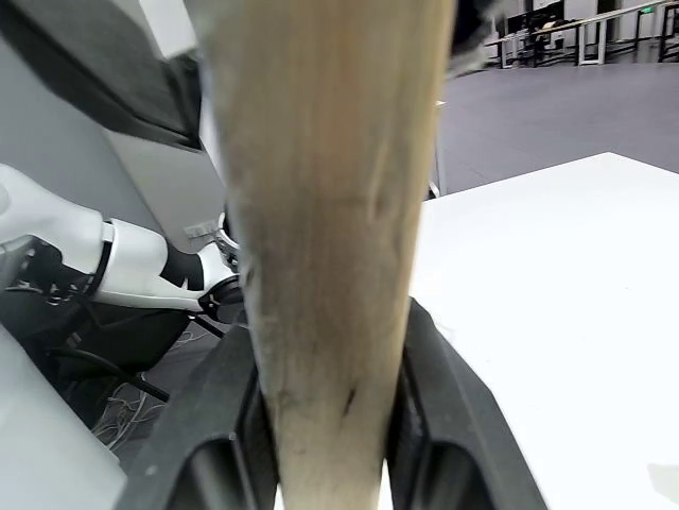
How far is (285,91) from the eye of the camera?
58 millimetres

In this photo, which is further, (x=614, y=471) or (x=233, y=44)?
(x=614, y=471)

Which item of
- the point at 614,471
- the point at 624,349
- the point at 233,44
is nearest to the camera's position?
the point at 233,44

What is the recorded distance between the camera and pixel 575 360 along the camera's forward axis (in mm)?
304

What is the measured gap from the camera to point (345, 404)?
2.40 inches

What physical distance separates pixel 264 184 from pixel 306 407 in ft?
0.15

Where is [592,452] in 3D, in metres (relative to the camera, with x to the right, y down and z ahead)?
(0.190, 0.132, 0.238)

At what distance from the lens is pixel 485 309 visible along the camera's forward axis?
39.6 centimetres

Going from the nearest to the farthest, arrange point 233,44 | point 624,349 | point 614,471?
point 233,44
point 614,471
point 624,349

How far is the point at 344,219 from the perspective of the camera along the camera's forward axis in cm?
6.6

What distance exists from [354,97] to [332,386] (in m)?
0.06

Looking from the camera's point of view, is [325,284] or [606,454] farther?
[606,454]

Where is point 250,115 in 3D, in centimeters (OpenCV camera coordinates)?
(-1.8, -3.2, 6.6)

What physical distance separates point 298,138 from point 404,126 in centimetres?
2.2

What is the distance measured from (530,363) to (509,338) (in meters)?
0.04

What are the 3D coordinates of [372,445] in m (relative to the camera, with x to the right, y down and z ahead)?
(0.007, 0.035, 0.066)

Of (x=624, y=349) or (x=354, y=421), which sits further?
(x=624, y=349)

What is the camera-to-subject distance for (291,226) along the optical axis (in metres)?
0.07

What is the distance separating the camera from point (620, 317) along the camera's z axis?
33.3 cm

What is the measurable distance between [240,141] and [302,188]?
17 mm

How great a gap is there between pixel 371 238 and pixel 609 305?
15.99 inches

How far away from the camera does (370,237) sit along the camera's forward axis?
0.212 ft

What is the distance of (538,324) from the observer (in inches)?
13.93
